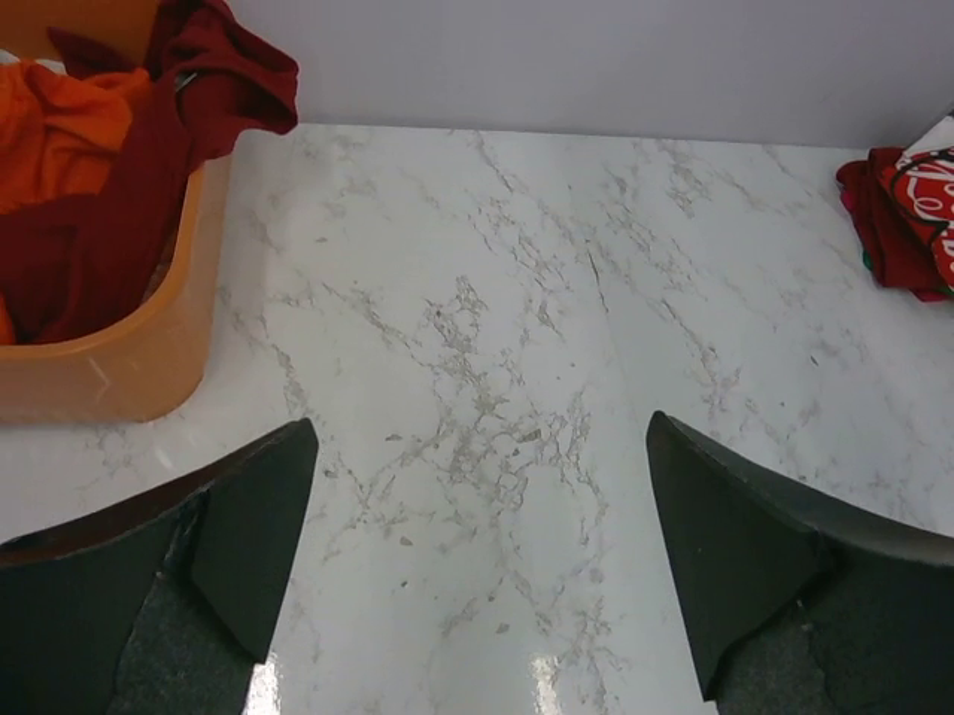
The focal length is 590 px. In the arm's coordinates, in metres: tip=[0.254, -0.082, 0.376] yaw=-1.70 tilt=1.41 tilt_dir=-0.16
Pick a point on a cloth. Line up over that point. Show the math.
Cloth: at (78, 256)
Going straight down, the gripper lands at: (400, 613)
Gap right in the picture ≈ -0.243 m
Gap up in the picture ≈ 0.205 m
Picture right, in the arm's axes = (cos(yaw), sin(yaw)) = (cos(-1.70), sin(-1.70)) = (-0.129, -0.992)
Picture up, in the arm's axes = (-sin(yaw), cos(yaw)) = (0.992, -0.129)
Move = gap right * picture right + gap up * picture up = -0.243 * (-0.129, -0.992) + 0.205 * (0.992, -0.129) = (0.235, 0.215) m
Goal = tip + move = (0.254, -0.082) + (0.235, 0.215) = (0.489, 0.133) m
Length of the move = sqrt(0.235^2 + 0.215^2) = 0.319 m
Lined up before moving (within 0.02 m)? 0.319 >= 0.02, so no
